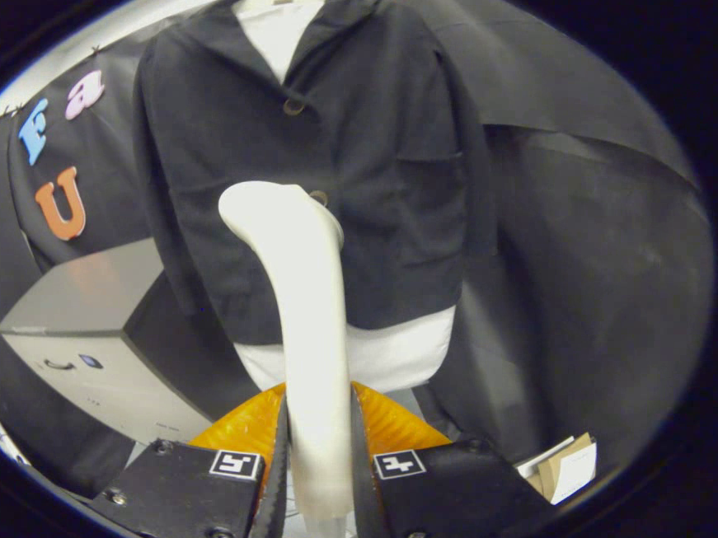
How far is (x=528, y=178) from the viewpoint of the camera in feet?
1.429

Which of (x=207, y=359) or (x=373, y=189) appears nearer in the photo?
(x=373, y=189)

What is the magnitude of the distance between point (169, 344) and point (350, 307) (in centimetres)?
26.1

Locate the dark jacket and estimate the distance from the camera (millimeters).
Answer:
(317,168), 255 millimeters

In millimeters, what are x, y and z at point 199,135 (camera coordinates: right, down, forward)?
(-158, -165, 205)

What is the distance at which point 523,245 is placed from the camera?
524mm

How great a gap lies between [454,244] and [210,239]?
0.296 metres

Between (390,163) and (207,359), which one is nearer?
(390,163)

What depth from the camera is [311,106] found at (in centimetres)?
22.2

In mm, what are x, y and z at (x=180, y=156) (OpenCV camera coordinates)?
(-185, -143, 211)

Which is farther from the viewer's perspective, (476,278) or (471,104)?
(476,278)

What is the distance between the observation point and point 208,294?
0.292 meters

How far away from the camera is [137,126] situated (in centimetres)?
18.9

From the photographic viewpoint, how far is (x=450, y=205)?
30.6cm

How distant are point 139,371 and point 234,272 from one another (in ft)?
0.710

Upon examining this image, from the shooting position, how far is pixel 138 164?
21.5 cm

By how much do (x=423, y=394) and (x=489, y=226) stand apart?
1046 mm

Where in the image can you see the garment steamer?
[305,308]

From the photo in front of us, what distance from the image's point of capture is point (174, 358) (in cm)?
28.6
